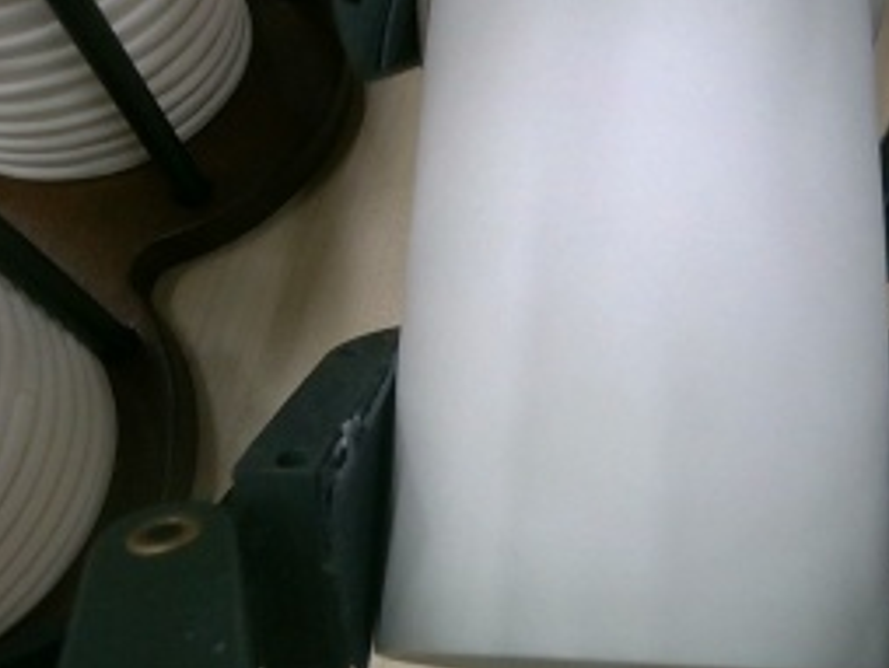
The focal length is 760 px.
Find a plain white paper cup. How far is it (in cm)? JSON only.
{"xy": [645, 533], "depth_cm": 6.1}
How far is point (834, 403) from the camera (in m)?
0.068
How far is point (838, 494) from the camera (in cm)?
6.6
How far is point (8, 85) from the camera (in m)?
0.140
